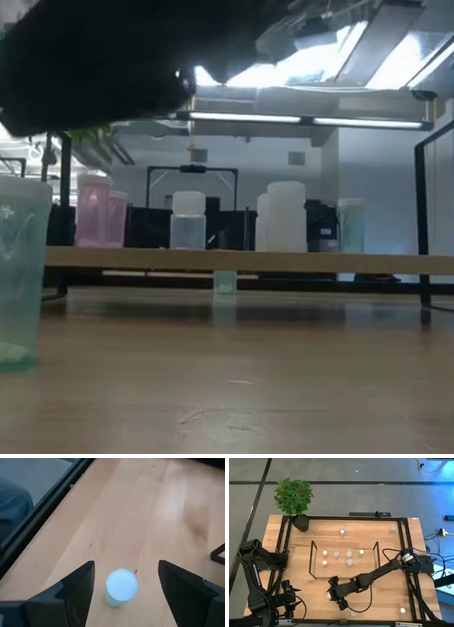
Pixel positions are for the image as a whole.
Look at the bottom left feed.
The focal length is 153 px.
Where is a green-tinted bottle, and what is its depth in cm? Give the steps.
Pixel: (121, 586)
Opposite edges: (105, 588), (137, 588)
Span in the image = 137 − 105 = 32 px
Real span ≈ 2.7 cm
Depth = focal length × real span / span in the image = 153 × 2.7 / 32 = 12.9 cm
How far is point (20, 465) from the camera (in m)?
1.173
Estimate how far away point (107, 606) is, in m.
0.174
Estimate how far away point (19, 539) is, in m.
0.202
